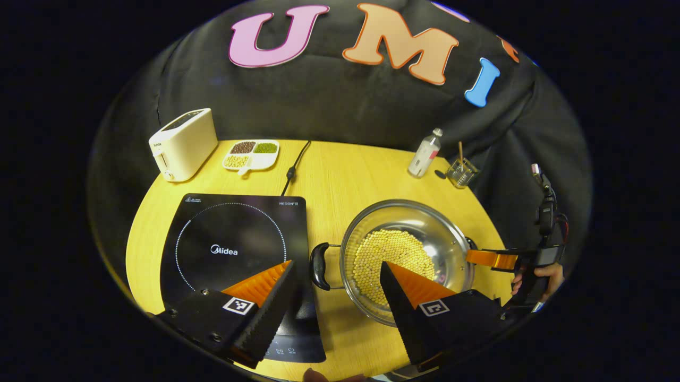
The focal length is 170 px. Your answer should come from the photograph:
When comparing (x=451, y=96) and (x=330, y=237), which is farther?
(x=451, y=96)

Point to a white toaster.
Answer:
(184, 144)

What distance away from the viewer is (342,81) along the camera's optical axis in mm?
378

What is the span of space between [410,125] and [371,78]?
0.23 metres

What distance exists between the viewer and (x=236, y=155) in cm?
40.5

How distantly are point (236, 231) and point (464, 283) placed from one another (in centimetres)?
39.6

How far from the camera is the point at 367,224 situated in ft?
0.93

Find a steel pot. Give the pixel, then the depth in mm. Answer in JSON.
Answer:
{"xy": [404, 212], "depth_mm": 304}

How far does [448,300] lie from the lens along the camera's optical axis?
65 mm

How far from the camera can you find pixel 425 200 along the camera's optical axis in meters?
0.43

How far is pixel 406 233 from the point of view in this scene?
12.25 inches

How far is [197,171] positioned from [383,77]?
0.61 metres

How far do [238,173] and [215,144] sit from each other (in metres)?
0.22

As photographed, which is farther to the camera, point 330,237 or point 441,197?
point 441,197

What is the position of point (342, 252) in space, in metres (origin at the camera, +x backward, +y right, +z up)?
(-0.213, 0.002, -0.089)

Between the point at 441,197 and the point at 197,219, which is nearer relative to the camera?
the point at 197,219

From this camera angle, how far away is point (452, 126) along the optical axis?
0.51 metres

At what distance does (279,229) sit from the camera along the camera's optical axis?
0.24m

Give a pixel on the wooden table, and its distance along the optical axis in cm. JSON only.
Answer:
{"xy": [329, 185], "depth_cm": 40.3}

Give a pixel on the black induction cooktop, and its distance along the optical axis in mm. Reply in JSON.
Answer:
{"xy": [234, 243], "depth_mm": 201}

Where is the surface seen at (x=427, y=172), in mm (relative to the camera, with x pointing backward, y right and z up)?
(-545, 310, 88)
